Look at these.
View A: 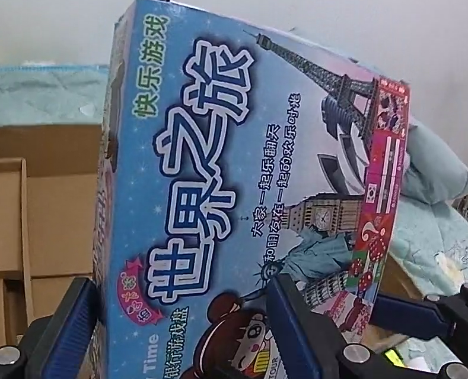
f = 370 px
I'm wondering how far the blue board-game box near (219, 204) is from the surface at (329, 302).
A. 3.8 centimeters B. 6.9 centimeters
B
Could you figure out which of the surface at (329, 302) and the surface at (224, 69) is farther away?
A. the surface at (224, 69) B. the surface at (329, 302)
B
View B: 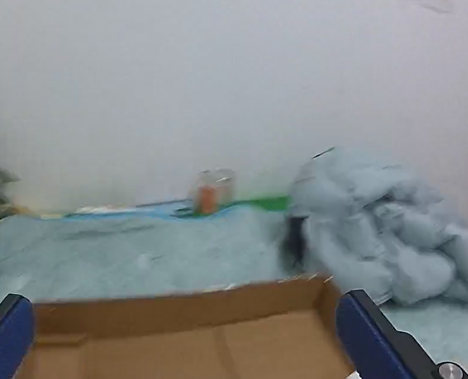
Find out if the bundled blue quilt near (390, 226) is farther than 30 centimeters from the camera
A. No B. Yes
B
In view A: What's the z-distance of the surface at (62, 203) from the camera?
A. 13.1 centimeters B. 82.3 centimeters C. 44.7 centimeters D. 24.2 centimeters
C
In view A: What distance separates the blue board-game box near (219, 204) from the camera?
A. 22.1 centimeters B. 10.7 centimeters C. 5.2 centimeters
B
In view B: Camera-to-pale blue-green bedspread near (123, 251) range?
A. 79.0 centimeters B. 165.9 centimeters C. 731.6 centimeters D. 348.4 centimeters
A
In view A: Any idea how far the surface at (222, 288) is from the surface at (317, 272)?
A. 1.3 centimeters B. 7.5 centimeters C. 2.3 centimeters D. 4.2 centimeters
D
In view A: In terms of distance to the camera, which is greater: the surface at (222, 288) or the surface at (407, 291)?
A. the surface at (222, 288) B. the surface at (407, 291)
B
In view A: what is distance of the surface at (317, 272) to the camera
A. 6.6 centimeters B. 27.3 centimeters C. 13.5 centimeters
C
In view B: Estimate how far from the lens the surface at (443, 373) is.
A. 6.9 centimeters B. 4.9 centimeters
A
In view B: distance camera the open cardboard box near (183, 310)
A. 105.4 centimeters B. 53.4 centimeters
B
